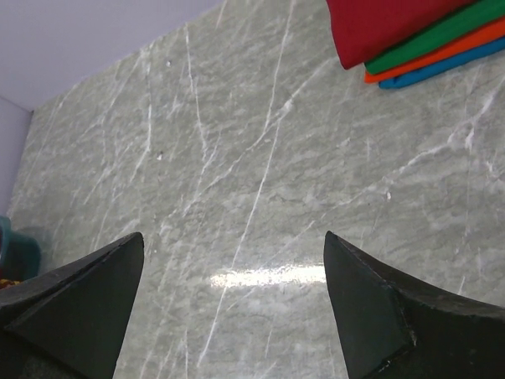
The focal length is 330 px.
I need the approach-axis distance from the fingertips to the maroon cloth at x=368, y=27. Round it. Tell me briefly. Still 26 cm.
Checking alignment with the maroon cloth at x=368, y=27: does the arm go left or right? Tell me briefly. Right, judging by the image.
